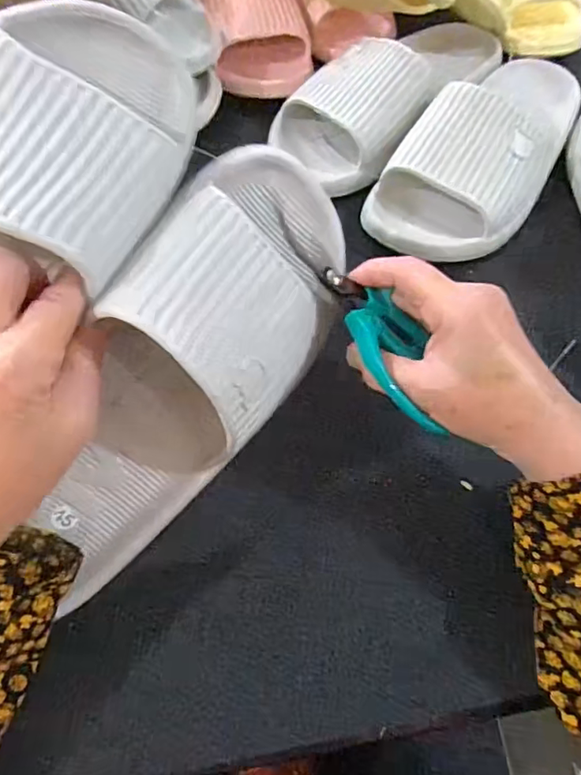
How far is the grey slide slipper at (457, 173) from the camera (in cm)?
45.2
